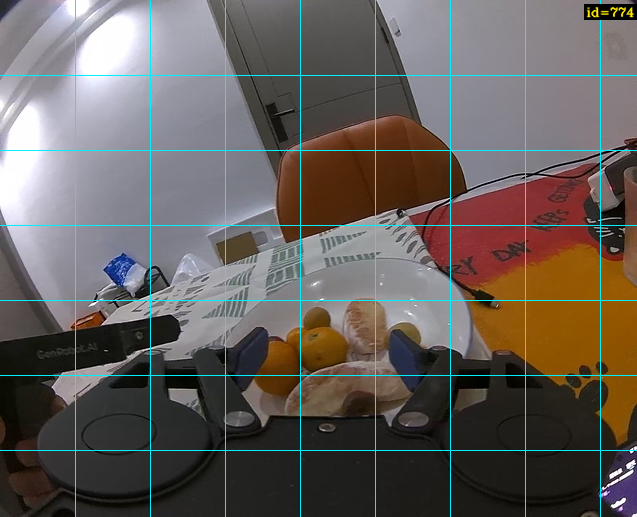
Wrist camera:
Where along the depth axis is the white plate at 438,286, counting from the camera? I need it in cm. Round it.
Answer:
23 centimetres
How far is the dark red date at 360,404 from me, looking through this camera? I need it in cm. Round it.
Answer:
17 centimetres
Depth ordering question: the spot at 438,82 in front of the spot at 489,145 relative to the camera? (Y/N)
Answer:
N
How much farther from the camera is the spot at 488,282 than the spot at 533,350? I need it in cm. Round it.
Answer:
9 centimetres
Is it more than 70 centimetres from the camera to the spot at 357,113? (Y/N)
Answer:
Y
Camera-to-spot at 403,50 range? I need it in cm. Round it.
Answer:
126 centimetres
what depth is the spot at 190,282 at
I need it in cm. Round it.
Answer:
54 centimetres
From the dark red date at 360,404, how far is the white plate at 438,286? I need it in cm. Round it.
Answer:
12 centimetres
